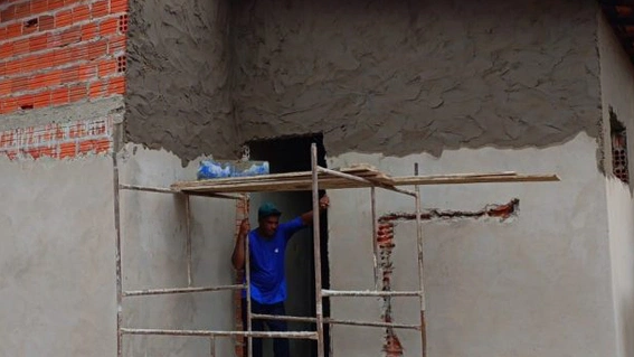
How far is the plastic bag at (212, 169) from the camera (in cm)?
656.2
